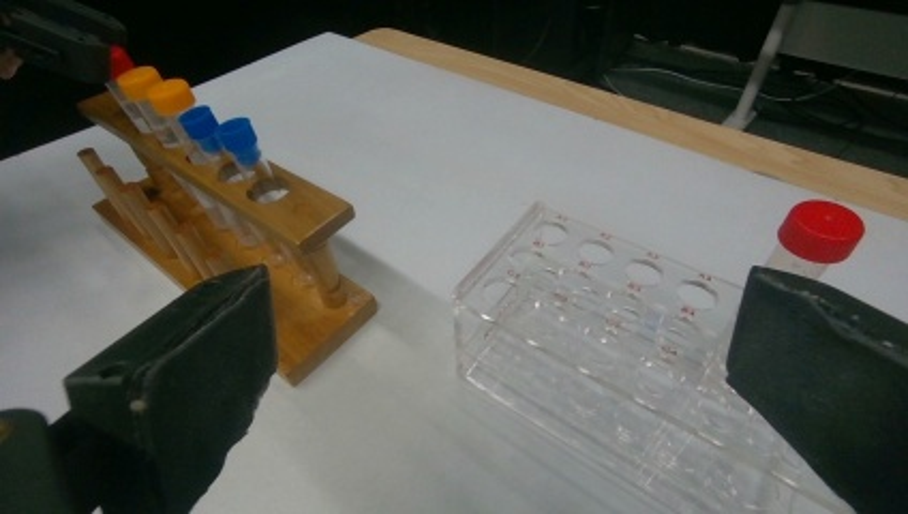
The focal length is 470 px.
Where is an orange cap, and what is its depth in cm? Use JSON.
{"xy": [172, 97], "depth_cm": 23.9}
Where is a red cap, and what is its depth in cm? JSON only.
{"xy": [821, 230], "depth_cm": 14.8}
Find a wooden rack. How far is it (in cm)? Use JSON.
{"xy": [153, 208], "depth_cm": 25.6}
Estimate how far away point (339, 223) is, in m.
0.230
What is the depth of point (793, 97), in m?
1.613
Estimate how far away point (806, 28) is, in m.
1.342
